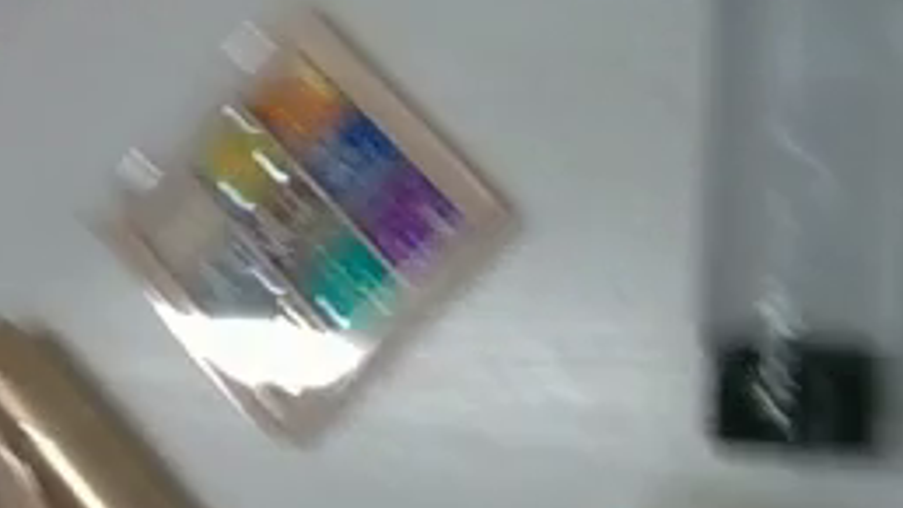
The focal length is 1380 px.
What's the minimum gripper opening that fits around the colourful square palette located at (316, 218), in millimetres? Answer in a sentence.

Edge to edge, the colourful square palette located at (316, 218) spans 73 millimeters.

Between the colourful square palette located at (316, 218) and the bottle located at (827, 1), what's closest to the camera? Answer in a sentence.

Of the colourful square palette located at (316, 218) and the bottle located at (827, 1), nearest the camera position is the bottle.

